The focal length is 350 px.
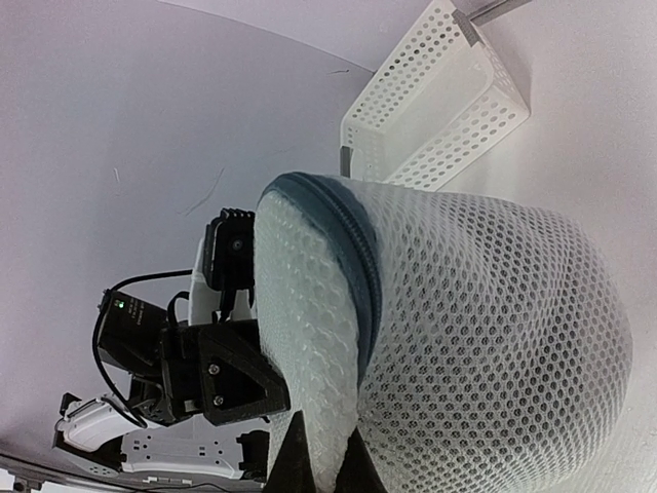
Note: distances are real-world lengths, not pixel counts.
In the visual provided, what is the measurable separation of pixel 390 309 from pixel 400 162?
481 mm

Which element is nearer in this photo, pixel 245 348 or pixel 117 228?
pixel 245 348

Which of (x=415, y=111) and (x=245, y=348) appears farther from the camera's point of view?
(x=415, y=111)

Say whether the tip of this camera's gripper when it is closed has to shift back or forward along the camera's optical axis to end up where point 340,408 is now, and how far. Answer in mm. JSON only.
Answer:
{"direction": "back", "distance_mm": 20}

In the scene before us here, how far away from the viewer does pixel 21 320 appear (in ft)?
1.664

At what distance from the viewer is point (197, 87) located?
619 millimetres

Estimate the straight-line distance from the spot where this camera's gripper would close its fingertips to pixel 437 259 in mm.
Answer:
64

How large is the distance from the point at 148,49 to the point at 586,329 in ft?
2.552

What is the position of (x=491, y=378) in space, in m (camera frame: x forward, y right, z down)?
(0.118, 0.065, 0.050)

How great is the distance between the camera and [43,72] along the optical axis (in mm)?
489

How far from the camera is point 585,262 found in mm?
152

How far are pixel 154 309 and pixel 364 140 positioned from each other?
1.465 ft

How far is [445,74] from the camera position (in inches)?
18.43

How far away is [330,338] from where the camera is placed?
0.264ft

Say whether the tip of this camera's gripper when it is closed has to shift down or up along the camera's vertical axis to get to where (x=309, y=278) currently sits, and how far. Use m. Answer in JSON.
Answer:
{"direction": "up", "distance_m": 0.043}

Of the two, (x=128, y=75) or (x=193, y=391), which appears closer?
(x=193, y=391)

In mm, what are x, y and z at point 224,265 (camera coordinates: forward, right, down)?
(231, -65, 12)

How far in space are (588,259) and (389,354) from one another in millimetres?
134

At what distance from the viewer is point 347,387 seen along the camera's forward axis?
0.077 metres

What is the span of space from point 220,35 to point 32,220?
1.725 feet

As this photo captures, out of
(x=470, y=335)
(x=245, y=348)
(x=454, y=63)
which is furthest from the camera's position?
(x=454, y=63)

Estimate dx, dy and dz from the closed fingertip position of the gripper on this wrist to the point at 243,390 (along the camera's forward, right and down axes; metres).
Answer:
(0.117, -0.051, 0.041)

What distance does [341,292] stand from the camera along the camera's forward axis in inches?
3.31

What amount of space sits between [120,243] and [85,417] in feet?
1.106

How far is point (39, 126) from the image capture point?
50.1 cm

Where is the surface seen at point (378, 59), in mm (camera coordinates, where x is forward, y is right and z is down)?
(688, 123, -409)

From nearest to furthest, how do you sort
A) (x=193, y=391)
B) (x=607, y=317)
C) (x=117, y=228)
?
(x=607, y=317), (x=193, y=391), (x=117, y=228)
